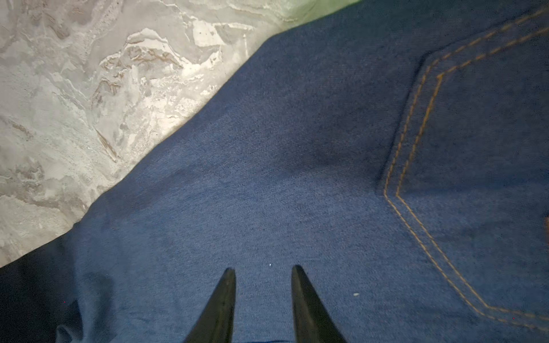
closer to camera (the spot at pixel (428, 88) vs the spot at pixel (409, 317)): The spot at pixel (428, 88).
lens-to-stitched back pocket located at (475, 178) distance: 0.097m.
distance camera to the spot at pixel (231, 153): 0.145m.
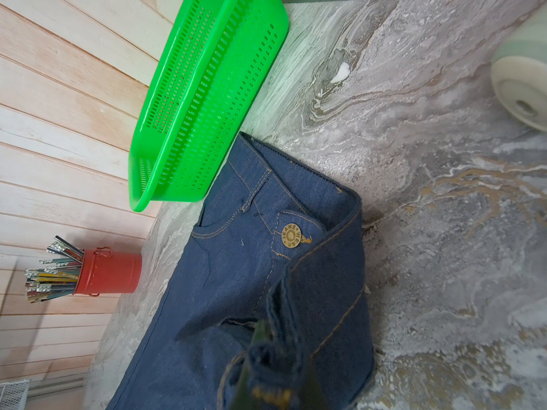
closer to camera (the brass button located at (291, 235) vs the spot at pixel (276, 336)): The spot at pixel (276, 336).
lens-to-spot at pixel (370, 182) distance: 0.184m.
distance camera to the spot at pixel (271, 48): 0.308m.
